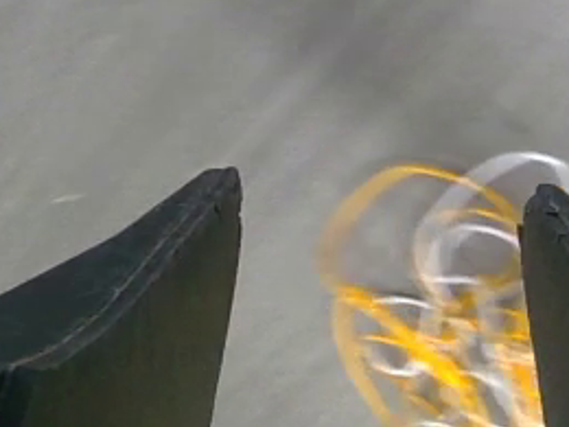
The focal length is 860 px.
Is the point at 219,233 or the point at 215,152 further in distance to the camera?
the point at 215,152

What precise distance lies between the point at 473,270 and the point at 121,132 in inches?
4.82

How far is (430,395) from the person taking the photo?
29.6 centimetres

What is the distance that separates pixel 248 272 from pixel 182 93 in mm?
64

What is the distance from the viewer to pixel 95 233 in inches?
11.87

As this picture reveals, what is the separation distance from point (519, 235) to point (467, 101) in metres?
0.05

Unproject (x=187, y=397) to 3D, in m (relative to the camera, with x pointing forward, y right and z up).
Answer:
(0.123, -0.013, -0.025)

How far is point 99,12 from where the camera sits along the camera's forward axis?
27.2 cm

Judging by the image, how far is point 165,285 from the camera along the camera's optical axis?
109 mm

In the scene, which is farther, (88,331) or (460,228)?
(460,228)

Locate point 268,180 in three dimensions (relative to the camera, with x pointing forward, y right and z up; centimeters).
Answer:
(28.0, -0.5, 1.1)

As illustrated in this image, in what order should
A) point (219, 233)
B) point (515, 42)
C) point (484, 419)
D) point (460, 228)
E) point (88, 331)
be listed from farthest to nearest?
point (484, 419)
point (460, 228)
point (515, 42)
point (219, 233)
point (88, 331)

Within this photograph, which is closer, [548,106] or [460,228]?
[548,106]

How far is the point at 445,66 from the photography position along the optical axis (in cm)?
25.3

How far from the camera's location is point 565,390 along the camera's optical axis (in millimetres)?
114

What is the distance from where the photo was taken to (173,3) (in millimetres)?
265

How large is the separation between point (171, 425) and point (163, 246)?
23mm

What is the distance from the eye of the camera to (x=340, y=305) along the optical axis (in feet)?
0.96

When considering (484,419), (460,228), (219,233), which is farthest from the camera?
(484,419)

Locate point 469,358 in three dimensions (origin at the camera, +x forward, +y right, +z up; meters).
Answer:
(0.287, 0.062, -0.048)

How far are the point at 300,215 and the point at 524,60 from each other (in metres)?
0.09

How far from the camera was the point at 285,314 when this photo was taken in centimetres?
29.7

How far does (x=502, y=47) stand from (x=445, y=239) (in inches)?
2.56
